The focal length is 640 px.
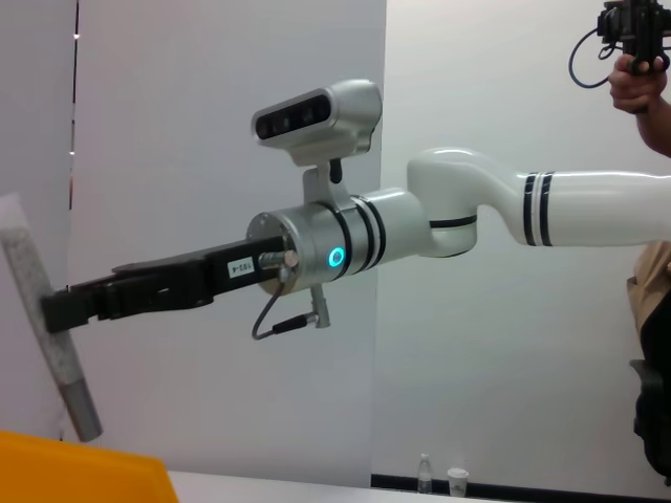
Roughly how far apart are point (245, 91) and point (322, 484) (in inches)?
19.32

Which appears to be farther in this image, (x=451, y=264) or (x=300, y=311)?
(x=451, y=264)

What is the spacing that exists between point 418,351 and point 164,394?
1.934 meters

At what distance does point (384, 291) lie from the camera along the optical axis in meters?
2.645

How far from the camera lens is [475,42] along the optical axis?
2.385 meters

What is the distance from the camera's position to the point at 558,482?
8.660 ft

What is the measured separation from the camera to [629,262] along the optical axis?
2.532m

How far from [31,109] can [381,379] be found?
214.3 centimetres

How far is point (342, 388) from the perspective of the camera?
2.627 ft

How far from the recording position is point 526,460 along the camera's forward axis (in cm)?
264.7

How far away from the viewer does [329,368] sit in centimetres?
80.2

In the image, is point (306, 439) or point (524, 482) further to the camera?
point (524, 482)

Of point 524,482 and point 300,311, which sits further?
point 524,482

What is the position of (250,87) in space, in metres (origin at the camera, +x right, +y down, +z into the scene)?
(-0.098, -0.209, 0.803)

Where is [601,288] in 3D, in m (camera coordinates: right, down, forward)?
(1.078, 0.138, 2.546)

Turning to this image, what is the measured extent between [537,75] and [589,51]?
0.702ft

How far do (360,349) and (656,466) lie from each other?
74.90 inches

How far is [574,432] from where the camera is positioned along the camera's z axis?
102.79 inches

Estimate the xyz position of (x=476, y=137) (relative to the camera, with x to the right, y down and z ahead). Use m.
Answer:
(0.559, -0.440, 2.422)

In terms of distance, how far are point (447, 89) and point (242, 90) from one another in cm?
174.9

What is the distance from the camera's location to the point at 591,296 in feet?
8.370
